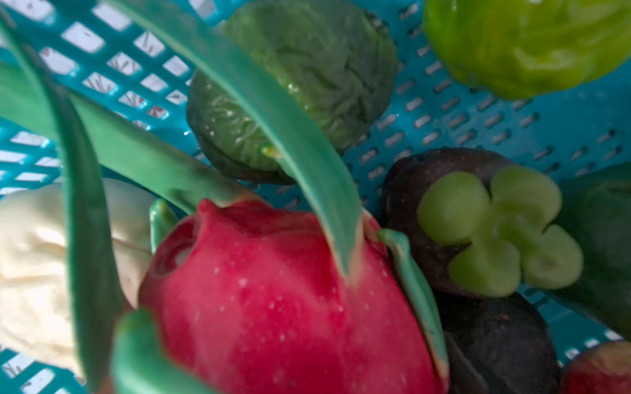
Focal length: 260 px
Is the teal basket at (503, 126) or is pixel (317, 70) the farther one from the camera? Answer in a sentence. Not visible? Then just say can't see it.
=> In terms of distance to the camera, between the teal basket at (503, 126) and pixel (317, 70) the larger belongs to the teal basket at (503, 126).
What's the distance to pixel (327, 61) from the camera position (cm)? Answer in a sentence.
=> The camera depth at pixel (327, 61) is 7.7 cm.
From the viewpoint of this shot, is pixel (606, 370) under 7 cm away? True or false?
=> False
